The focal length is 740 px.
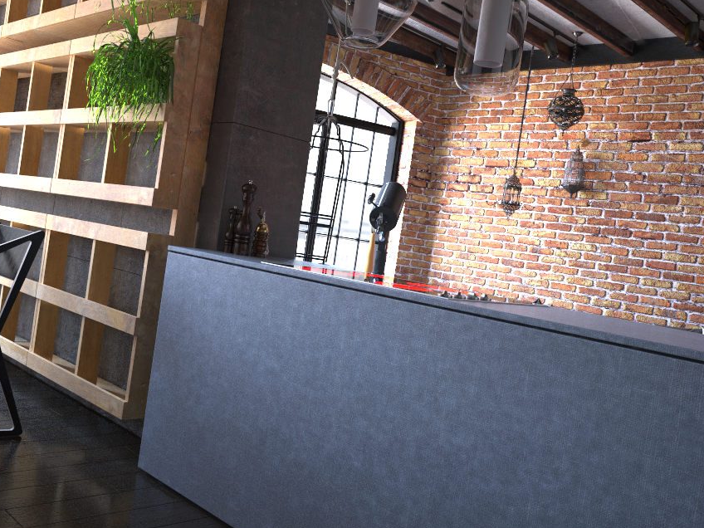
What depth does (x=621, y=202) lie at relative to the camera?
5483 millimetres

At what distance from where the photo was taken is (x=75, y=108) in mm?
3465

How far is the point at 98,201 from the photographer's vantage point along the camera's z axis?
3.56 metres

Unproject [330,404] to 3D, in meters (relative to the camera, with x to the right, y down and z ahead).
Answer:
(-0.06, 0.39, 2.05)

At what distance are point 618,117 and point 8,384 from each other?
15.0 feet

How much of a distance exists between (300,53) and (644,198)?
3.33 metres

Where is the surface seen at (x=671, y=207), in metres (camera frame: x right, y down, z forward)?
(2.26, -0.40, 5.22)

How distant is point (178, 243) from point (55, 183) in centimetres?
93

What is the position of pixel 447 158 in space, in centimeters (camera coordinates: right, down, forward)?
(87, -96, 664)

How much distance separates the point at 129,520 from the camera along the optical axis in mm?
2287

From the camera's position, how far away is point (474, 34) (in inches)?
85.7

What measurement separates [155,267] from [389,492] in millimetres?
1410

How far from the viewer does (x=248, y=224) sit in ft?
8.97

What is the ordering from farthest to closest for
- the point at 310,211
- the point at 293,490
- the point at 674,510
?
the point at 310,211
the point at 293,490
the point at 674,510

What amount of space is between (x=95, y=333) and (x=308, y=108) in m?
1.33

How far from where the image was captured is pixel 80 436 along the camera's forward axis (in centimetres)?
303

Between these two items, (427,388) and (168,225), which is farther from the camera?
(168,225)

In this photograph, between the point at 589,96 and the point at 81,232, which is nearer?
the point at 81,232

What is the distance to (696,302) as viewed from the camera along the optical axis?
5063 millimetres

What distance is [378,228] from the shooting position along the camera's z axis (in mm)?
5377

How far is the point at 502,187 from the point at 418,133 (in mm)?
964

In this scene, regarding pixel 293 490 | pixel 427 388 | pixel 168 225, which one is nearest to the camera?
pixel 427 388
